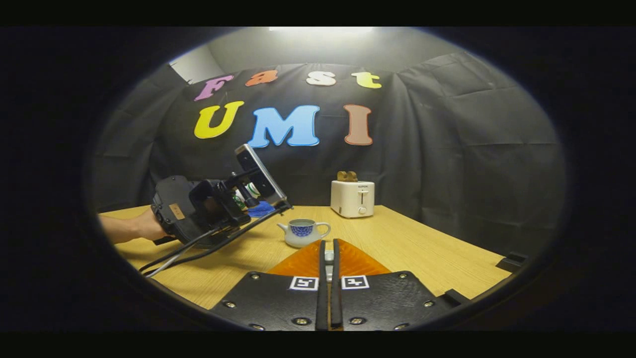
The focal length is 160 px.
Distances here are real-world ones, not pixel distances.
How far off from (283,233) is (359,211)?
28.6 cm

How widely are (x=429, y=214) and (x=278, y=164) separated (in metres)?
0.794

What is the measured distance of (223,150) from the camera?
2.541 ft

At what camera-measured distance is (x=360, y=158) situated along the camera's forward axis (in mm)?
795

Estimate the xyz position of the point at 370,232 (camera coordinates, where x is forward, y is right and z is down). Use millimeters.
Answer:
(405, 144, 158)

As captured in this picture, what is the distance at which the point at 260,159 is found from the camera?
0.773 m

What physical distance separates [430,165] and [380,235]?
0.519 metres

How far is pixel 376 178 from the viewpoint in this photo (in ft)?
2.639

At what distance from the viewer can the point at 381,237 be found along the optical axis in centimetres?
36.1

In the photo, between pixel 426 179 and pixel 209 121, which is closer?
pixel 426 179

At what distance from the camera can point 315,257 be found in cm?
10.4

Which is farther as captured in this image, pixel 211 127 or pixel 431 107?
pixel 211 127

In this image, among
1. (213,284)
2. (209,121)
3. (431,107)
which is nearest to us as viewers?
(213,284)

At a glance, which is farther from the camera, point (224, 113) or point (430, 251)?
point (224, 113)

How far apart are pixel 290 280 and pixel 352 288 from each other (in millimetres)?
32

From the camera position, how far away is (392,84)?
805mm

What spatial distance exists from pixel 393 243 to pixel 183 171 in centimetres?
112.1

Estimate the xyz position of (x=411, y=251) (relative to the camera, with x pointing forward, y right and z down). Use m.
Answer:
(0.259, 0.190, 0.162)

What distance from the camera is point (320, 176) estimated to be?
79.4 cm

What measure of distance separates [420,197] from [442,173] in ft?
0.578

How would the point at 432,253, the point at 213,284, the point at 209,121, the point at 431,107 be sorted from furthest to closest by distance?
the point at 209,121 > the point at 431,107 > the point at 432,253 > the point at 213,284

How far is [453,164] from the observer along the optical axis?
51.9 cm

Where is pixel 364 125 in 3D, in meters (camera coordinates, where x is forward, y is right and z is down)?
(0.786, 0.249, -0.354)
